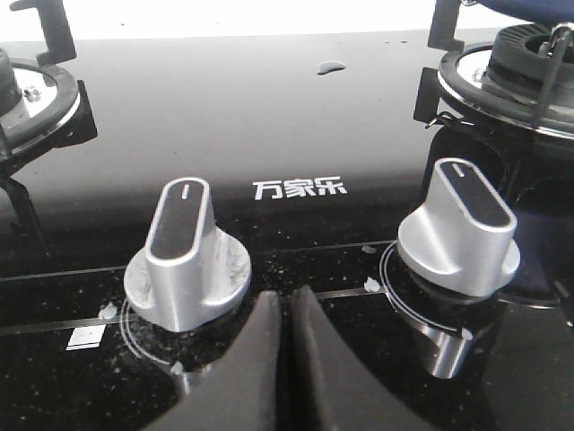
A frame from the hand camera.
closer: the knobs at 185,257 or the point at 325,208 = knobs at 185,257
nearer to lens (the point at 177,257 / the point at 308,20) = point at 177,257
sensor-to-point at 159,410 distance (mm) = 136
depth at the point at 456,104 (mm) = 321
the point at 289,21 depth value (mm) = 545
